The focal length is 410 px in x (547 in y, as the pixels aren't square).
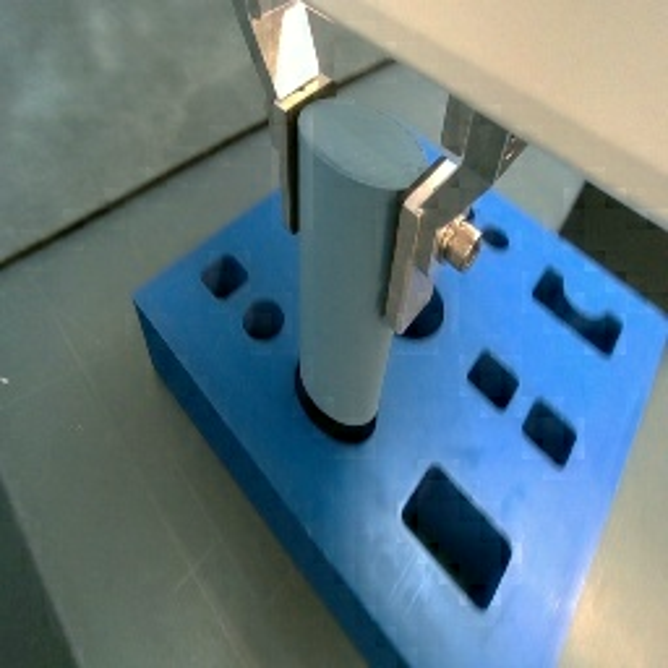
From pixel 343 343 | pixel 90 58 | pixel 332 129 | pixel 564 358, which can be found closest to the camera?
pixel 332 129

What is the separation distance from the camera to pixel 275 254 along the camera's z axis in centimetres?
24.5

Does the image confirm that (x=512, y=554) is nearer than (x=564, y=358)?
Yes

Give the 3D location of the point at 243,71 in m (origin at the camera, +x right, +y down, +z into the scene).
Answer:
(-0.076, -0.183, 0.374)

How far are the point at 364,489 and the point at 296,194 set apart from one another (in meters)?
0.099

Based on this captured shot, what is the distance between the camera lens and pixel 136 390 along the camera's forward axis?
9.71 inches

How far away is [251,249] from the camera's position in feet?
0.803

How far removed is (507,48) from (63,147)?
1.073 feet

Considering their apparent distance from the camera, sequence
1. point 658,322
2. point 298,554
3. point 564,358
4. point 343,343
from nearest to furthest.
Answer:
1. point 343,343
2. point 298,554
3. point 564,358
4. point 658,322

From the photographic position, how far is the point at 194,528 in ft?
0.694

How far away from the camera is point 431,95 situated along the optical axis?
1.481ft

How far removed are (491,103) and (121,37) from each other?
340 mm

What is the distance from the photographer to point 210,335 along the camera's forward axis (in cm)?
21.1

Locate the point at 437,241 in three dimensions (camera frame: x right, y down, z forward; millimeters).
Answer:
(31, -20, 113)

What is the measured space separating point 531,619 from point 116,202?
0.335 m

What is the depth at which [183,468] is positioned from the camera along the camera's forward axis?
0.742 ft

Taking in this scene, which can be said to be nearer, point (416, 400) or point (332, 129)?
point (332, 129)

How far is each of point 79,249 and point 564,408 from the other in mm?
325

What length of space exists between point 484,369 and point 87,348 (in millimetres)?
242

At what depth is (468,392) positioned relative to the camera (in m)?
0.210

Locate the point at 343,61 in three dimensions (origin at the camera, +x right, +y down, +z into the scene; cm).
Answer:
(1.8, -22.3, 43.9)

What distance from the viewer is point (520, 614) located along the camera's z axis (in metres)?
0.161

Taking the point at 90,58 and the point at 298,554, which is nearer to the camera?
the point at 298,554
